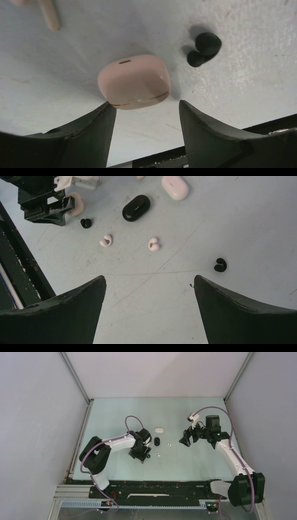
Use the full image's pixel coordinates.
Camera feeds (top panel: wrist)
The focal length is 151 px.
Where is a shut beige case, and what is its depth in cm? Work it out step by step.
Location: (134, 81)
Edge pixels: (100, 90), (168, 74)
Size in the image = √((168 − 100)² + (90 − 74)²) = 70 px
True size ≈ 5.2 cm
Distance from the camera = focal length × true size / size in the image = 151 × 5.2 / 70 = 11.2 cm
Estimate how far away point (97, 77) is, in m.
0.128
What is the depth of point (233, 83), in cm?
14.1
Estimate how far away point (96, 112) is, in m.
0.106
